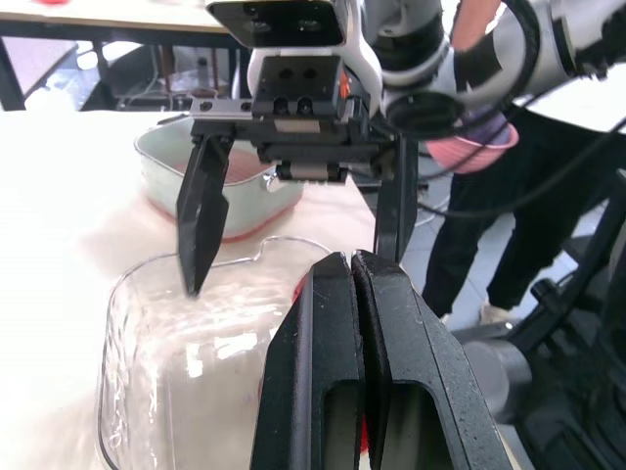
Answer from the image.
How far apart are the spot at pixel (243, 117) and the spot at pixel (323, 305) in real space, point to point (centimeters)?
11.8 centimeters
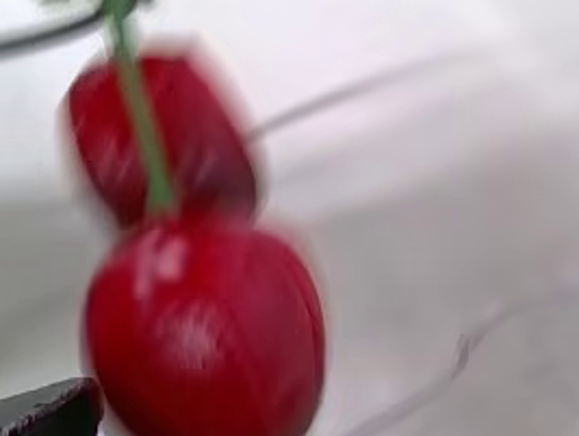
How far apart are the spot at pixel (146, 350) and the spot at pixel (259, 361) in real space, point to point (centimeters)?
1.2 centimeters
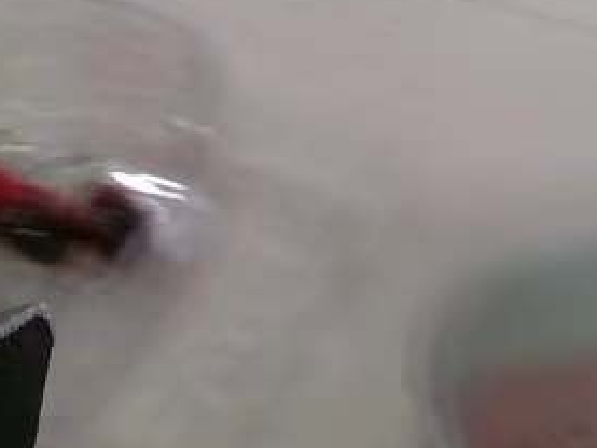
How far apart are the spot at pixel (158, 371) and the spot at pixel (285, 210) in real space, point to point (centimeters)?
7.9 centimeters
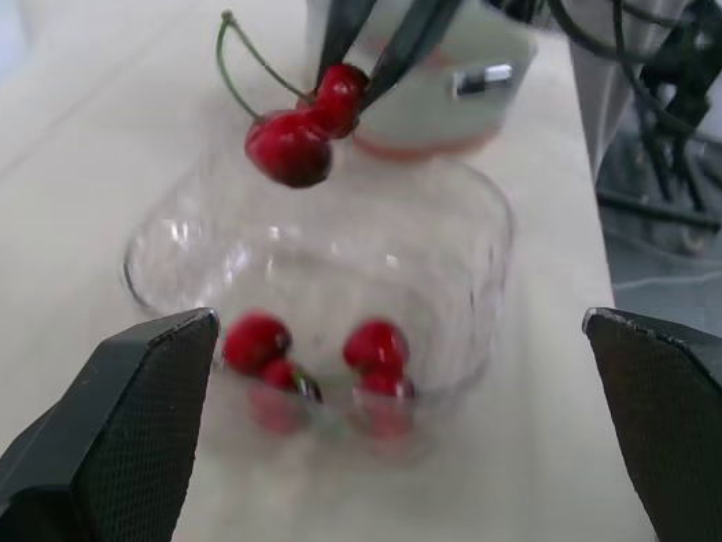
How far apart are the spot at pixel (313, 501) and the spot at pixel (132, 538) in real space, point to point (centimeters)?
16.9 centimeters
